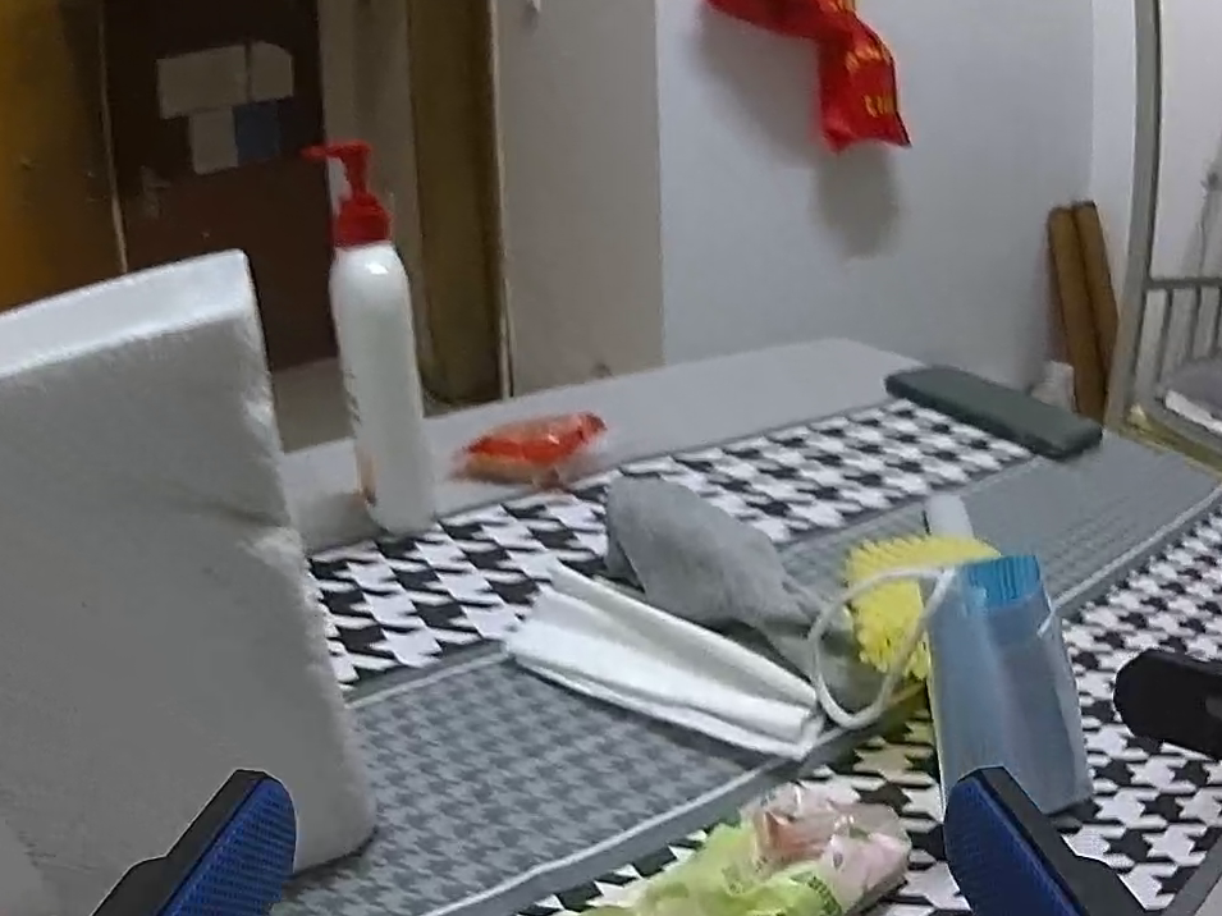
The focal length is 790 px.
Query: Of the two, the white foam box at (4, 592) and the white cloth at (594, 639), which is closest to the camera? Reply in plain English.
Result: Going with the white foam box.
Query: open gripper how much for the white cloth at (594, 639)? Reply in plain English.
Result: Roughly 3.7 centimetres.
